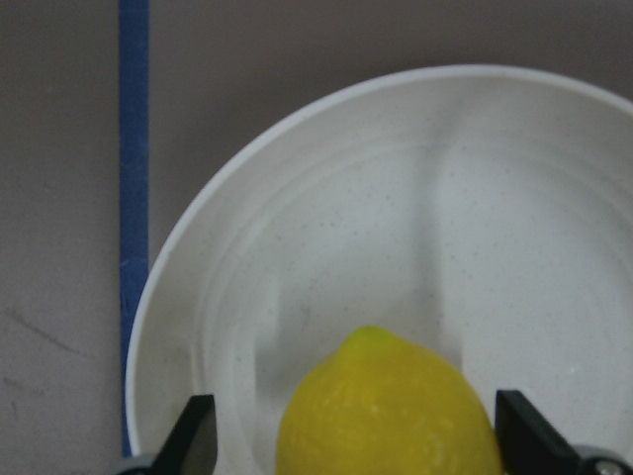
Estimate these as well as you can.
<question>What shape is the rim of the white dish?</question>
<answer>Round, like a circle.</answer>
<question>The lemon at x=391, y=410 — depth?</question>
<answer>0.112 m</answer>
<question>Pick the nearer of the point at x=168, y=259 and the point at x=277, y=245.</question>
<answer>the point at x=168, y=259</answer>
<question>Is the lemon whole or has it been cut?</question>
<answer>The part of the lemon in view looks whole and uncut.</answer>
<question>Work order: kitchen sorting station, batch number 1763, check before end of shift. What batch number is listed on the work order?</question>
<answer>Batch number 1763</answer>
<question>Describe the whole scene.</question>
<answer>A yellow lemon sits over a round white dish, with dark gripper fingertips on either side of it at the bottom of the view. The dish rests on a dull grey-brown surface, and a dark blue stripe runs down the left side. The picture is somewhat dim and blurry.</answer>
